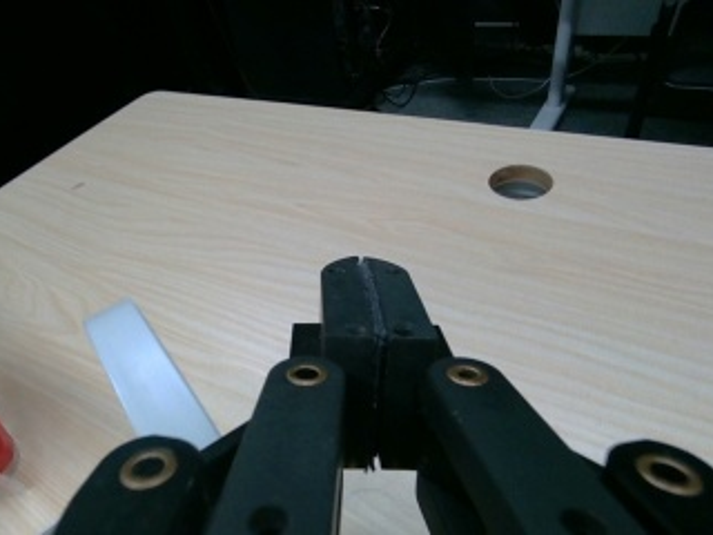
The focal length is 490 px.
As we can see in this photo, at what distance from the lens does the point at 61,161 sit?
0.563 meters

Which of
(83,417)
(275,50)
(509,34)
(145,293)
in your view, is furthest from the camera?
(509,34)

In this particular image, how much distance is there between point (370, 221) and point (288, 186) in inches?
3.98

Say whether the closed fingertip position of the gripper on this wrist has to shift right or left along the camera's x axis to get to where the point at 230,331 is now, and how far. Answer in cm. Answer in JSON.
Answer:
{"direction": "left", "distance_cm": 8.9}

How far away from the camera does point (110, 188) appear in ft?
1.639

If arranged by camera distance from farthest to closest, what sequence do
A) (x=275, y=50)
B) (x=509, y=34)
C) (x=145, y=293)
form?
1. (x=509, y=34)
2. (x=275, y=50)
3. (x=145, y=293)

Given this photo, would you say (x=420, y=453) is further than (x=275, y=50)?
No

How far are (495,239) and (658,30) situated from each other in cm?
90.0

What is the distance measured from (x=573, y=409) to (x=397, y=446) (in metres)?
0.219

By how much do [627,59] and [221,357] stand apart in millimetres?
1905

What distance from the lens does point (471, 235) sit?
14.64 inches

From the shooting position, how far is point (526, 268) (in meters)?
0.342

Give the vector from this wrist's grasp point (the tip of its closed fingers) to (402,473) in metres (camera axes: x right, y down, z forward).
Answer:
(0.023, 0.100, 0.139)

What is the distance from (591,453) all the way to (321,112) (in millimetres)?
435

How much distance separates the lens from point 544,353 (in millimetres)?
292

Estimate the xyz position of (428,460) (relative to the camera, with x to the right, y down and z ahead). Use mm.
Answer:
(11, 30, 76)

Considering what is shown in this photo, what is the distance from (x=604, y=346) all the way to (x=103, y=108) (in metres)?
1.385

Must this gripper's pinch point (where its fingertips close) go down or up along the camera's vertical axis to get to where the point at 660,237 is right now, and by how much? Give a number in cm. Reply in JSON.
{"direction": "up", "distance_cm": 2.7}

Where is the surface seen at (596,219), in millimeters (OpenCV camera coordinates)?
(174, -35, 367)

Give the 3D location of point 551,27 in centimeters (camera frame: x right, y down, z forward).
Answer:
(69.4, -85.8, 178.2)

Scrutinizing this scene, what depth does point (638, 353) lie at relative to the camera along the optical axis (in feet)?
0.935

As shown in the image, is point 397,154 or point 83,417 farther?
point 397,154

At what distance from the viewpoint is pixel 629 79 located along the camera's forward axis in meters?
1.649

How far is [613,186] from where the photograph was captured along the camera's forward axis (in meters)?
0.391

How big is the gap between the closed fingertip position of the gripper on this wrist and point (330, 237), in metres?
0.282

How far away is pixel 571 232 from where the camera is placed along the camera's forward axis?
0.360 m
